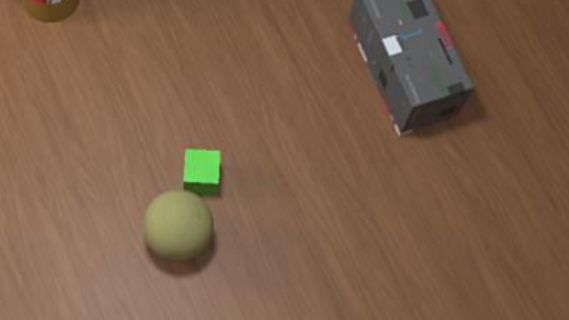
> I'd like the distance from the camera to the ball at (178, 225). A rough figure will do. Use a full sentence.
The ball at (178, 225) is at a depth of 108 cm.
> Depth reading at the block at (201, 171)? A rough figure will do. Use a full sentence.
The depth of the block at (201, 171) is 113 cm.
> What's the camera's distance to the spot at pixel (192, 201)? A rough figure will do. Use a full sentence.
The spot at pixel (192, 201) is at a depth of 109 cm.
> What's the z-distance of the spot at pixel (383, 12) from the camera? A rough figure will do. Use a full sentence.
The camera is separated from the spot at pixel (383, 12) by 117 cm.
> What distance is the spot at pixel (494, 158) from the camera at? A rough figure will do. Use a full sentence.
Along the camera's viewing axis, the spot at pixel (494, 158) is 120 cm out.
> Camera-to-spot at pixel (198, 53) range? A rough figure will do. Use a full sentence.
The distance from the camera to the spot at pixel (198, 53) comes out to 122 cm.
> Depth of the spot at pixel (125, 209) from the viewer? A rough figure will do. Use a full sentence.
The depth of the spot at pixel (125, 209) is 115 cm.
